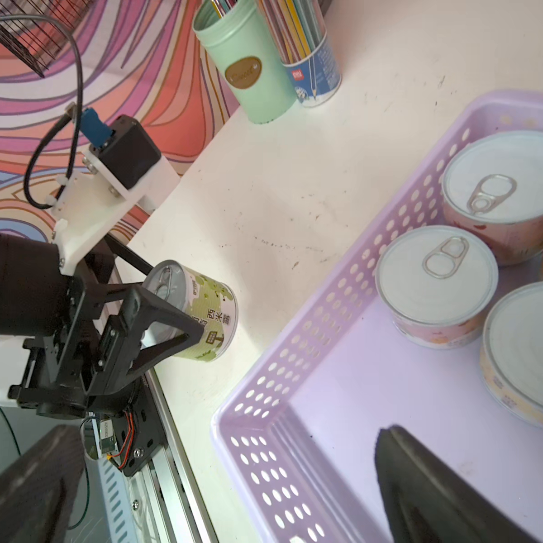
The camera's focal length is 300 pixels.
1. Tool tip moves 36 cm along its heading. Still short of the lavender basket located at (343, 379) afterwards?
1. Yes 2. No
2
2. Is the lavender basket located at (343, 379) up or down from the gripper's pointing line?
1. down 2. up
1
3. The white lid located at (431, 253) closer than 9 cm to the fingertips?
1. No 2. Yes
1
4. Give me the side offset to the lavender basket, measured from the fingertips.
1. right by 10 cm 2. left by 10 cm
1
